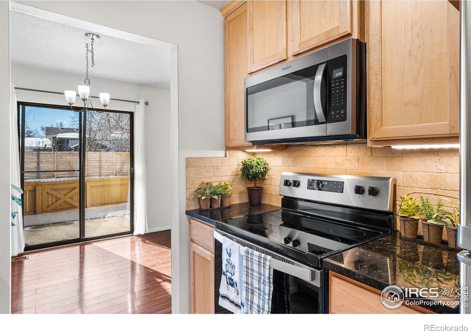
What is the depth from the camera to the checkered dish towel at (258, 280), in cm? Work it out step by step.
Edge pixels: (256, 250), (257, 314)
Actual span across the view: about 31.0 cm
Apparent span = sqrt((257 - 256)^2 + (314 - 250)^2) = 64 px
Focal length: about 270 px
Depth = focal length * actual span / apparent span = 270 * 31.0 / 64 = 130.8 cm
